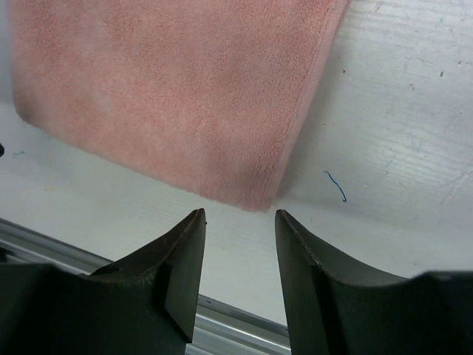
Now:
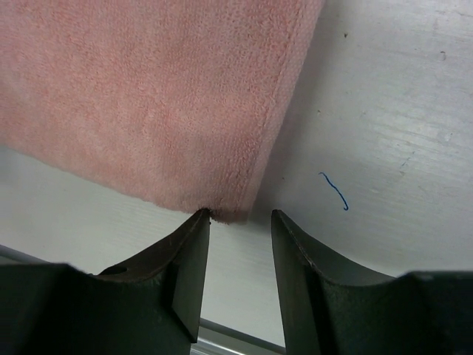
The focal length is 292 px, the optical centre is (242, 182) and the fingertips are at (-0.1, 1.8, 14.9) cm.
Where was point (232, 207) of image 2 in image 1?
[259, 196]
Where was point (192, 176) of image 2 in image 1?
[231, 169]
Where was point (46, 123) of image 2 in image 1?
[120, 129]
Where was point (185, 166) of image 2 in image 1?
[226, 162]
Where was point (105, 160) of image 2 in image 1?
[163, 157]
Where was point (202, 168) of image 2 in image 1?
[240, 163]
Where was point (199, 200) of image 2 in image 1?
[234, 190]
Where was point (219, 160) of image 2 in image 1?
[253, 157]
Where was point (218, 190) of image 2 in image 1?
[249, 181]
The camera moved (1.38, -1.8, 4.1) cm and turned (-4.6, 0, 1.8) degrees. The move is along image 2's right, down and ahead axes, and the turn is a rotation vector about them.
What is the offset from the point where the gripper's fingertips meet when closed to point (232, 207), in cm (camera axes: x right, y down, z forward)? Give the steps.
In image 1: (259, 196)
Lens distortion: small
Without the rotation = (259, 196) rotated by (4.6, 0, -1.8) degrees = (259, 172)
Parallax in y = 172 − 207 = -35 px
Pixels from centre = 172 − 182 = -10 px
Depth = (focal length × move down − pixels from centre × move ahead) / parallax = (292 × (-1.8) − (-10) × 4.1) / (-35) = (-525.6 − (-41)) / (-35) = -484.6 / (-35) = 13.8 cm
Right of the camera = (x − centre x) × depth / focal length = (232 − 242) × 13.8 / 292 = -0.5 cm
Down from the camera = (y − centre y) × depth / focal length = (207 − 182) × 13.8 / 292 = 1.2 cm
Offset = (right, down, depth) − fingertips = (-0.5, 1.2, 13.8) − (-0.1, 1.8, 14.9) = (-0.4, -0.6, -1.1) cm
Between the fingers? maybe
